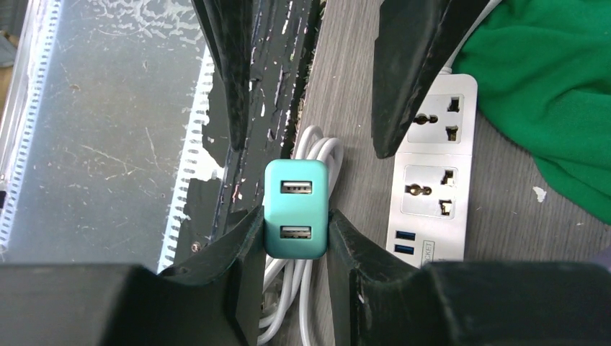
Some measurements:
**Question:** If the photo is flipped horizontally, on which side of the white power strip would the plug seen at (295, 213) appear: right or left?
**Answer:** right

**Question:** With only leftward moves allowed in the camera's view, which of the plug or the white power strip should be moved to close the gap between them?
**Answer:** the white power strip

